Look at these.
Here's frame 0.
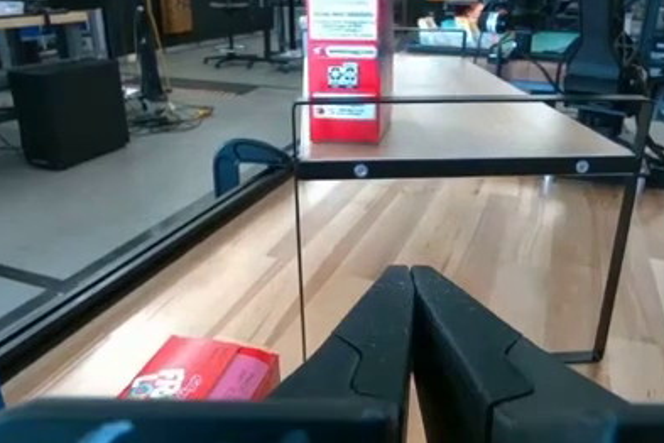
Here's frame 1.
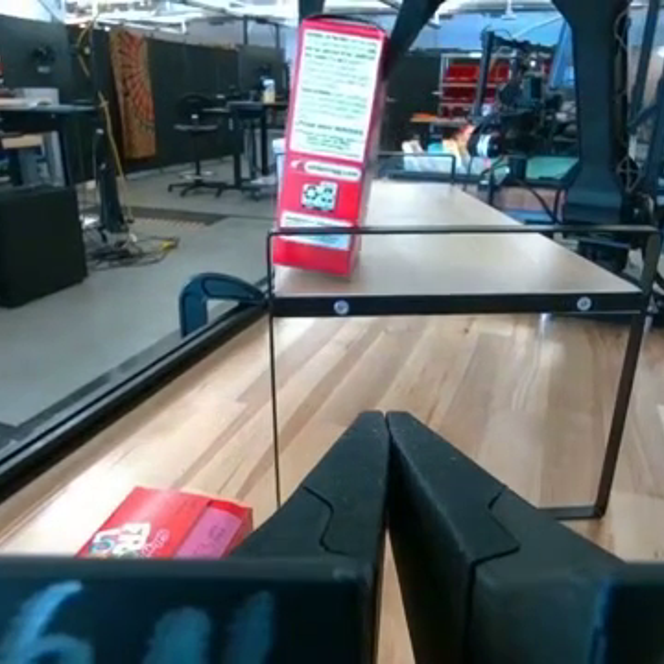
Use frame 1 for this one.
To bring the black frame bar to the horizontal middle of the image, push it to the left.
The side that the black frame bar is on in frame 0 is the right.
